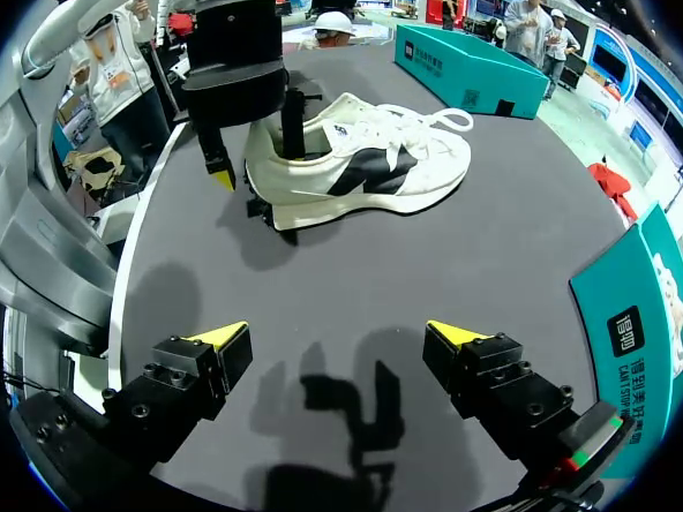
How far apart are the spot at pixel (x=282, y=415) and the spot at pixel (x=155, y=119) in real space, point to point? 137.8 centimeters.
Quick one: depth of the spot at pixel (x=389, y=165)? 24.0 centimeters.
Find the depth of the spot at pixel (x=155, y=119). 82.6 centimeters.
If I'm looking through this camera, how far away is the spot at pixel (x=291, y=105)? 18.6 centimeters.
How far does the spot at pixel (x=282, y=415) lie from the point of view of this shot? 18.8 centimeters.
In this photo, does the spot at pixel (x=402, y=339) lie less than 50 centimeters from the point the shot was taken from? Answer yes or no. Yes.
